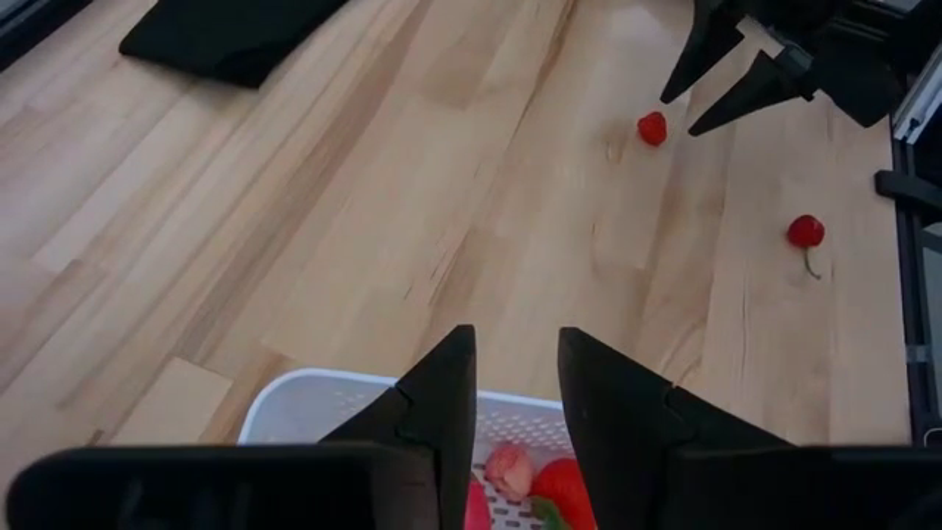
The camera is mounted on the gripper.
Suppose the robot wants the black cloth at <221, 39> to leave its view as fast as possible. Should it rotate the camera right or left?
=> Right.
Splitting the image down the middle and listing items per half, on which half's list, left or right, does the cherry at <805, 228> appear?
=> Right.
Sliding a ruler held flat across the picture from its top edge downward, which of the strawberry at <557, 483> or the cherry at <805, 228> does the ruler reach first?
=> The cherry.
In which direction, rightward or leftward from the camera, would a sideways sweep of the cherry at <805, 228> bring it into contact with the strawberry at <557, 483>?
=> Leftward.
